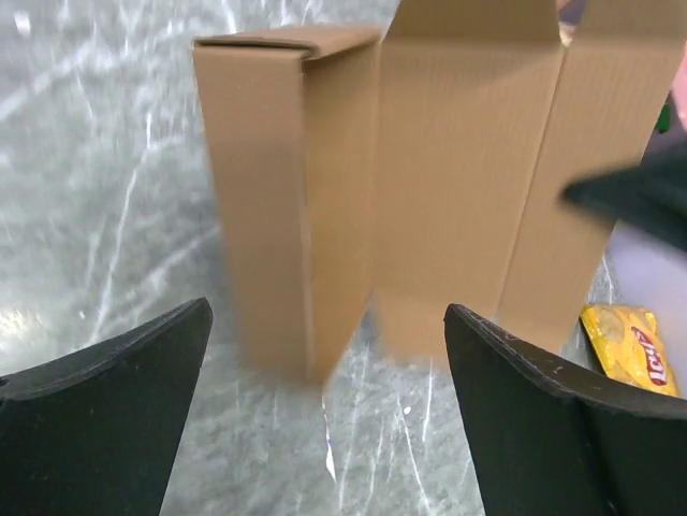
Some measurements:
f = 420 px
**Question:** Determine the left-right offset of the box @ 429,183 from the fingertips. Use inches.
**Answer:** right 2.2 in

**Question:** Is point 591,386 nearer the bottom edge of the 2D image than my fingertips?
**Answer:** yes

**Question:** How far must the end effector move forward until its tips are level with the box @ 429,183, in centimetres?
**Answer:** about 11.3 cm

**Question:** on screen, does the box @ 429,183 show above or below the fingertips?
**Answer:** above

